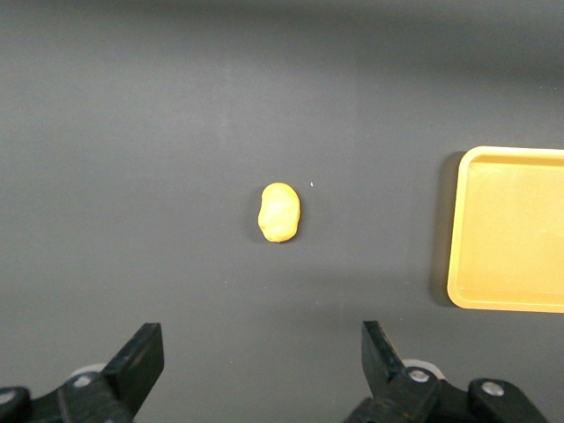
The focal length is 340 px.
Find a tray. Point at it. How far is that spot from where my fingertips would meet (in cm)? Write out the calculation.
Where the fingertips would meet: at (263, 344), depth ~ 16.4 cm
Tray: at (506, 266), depth ~ 57.4 cm
Ahead = object depth - fingertip depth = 57.4 - 16.4 = 41.0 cm
Right of the fingertips ~ 38.6 cm
Down from the fingertips ~ 2.5 cm
Total distance = sqrt(ahead**2 + right**2 + down**2) = sqrt(41.0**2 + 38.6**2 + 2.5**2) = 56.4 cm
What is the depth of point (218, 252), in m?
0.582
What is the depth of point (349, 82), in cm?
55.1
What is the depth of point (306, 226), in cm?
57.6
